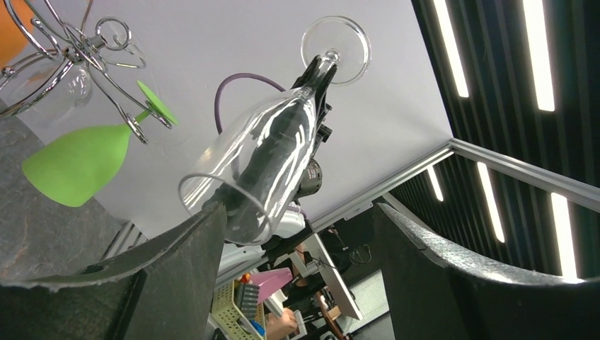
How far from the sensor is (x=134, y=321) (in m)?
0.067

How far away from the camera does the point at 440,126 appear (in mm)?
927

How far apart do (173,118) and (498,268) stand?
0.430 metres

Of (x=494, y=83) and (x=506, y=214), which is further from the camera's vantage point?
(x=506, y=214)

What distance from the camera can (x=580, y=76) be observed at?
1625 mm

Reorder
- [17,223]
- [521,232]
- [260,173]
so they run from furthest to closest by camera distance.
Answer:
[521,232] → [17,223] → [260,173]

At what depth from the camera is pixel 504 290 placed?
52mm

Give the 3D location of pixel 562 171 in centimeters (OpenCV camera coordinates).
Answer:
(167.5, 0.5, 196.3)

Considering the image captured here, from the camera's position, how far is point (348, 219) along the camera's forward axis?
109.8 centimetres

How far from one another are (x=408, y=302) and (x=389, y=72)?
822mm

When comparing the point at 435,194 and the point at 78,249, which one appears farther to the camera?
the point at 435,194

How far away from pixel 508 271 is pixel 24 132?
85.1 centimetres

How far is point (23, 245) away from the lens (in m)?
0.499

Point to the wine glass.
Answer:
[265, 156]

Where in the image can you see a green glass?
(78, 163)

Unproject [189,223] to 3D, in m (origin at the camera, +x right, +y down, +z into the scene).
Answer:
(-0.043, 0.020, 0.114)

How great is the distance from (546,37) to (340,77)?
2.017 meters

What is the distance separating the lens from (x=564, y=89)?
173.2cm

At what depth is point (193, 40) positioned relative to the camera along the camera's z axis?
703 millimetres
